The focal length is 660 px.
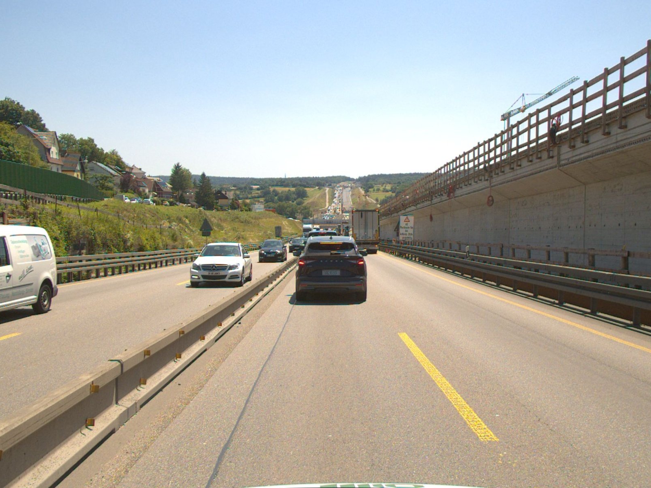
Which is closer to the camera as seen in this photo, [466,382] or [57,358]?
[466,382]

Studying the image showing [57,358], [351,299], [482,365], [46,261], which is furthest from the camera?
[351,299]

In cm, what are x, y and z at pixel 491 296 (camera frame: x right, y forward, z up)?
(445, 1758, -135)

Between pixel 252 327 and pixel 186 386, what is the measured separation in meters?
4.39

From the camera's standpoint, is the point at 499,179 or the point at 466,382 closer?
the point at 466,382

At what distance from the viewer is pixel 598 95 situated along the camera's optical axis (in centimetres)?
1966

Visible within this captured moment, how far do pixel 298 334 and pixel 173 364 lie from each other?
3.57 meters

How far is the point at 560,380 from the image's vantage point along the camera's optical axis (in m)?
7.12

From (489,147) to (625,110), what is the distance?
14.8m

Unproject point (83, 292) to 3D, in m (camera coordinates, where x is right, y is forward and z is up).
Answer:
(-7.16, 19.57, -1.35)

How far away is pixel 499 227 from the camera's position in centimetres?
3549

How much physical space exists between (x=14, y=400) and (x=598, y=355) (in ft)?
23.2

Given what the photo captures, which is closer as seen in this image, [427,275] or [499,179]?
[427,275]

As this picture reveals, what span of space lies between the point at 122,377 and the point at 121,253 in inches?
1038

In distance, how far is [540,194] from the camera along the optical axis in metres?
28.5

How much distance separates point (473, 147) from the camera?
119 feet

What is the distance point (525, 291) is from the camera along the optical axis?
63.2ft

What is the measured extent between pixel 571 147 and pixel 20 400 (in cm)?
1975

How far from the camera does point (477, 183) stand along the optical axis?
3614 cm

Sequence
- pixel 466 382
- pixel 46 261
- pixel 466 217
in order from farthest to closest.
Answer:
pixel 466 217
pixel 46 261
pixel 466 382

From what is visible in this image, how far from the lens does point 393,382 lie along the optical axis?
7.06 meters

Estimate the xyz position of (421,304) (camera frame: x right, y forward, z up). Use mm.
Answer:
(2306, 15737, -1382)

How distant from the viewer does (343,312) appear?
45.0ft
